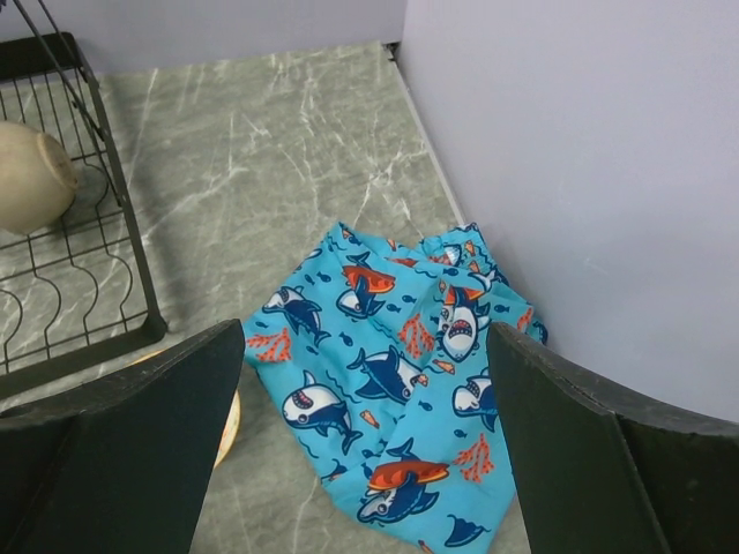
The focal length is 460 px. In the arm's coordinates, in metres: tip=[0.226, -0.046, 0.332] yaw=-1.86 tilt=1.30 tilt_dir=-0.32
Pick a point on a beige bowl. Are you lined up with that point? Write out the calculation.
Beige bowl: pixel (37, 172)
Spot straight below the gripper: (346, 426)
Gap right in the picture ≈ -0.304 m
Gap up in the picture ≈ 0.219 m
Picture right, in the arm's axes = (cos(yaw), sin(yaw)) = (cos(-1.86), sin(-1.86)) = (-0.285, -0.958)
Picture up, in the arm's axes = (-sin(yaw), cos(yaw)) = (0.958, -0.285)
Move = gap right × picture right + gap up × picture up = -0.304 × (-0.285, -0.958) + 0.219 × (0.958, -0.285) = (0.296, 0.229) m
Goal = tip + move = (0.226, -0.046) + (0.296, 0.229) = (0.522, 0.183) m
Length of the move = √(0.296² + 0.229²) = 0.374 m
Lined up (within 0.02 m)? 0.374 ≥ 0.02, so no
